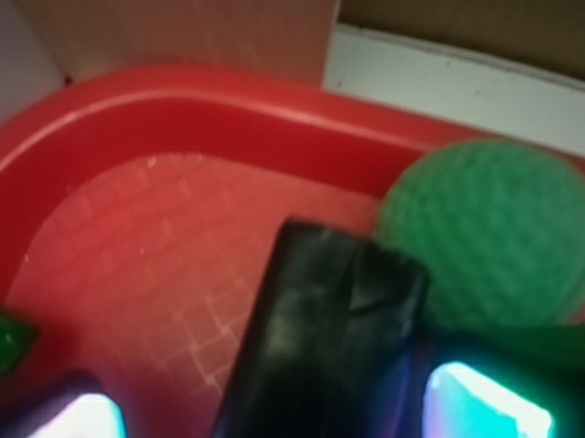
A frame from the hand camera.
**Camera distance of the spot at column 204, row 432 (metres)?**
0.090 metres

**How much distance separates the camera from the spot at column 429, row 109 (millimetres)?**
130 millimetres

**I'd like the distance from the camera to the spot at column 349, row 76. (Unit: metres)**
0.133 metres

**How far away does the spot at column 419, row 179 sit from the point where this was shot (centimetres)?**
7.9 centimetres

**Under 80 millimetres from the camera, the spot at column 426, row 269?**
yes

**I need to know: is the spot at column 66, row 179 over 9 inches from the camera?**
no

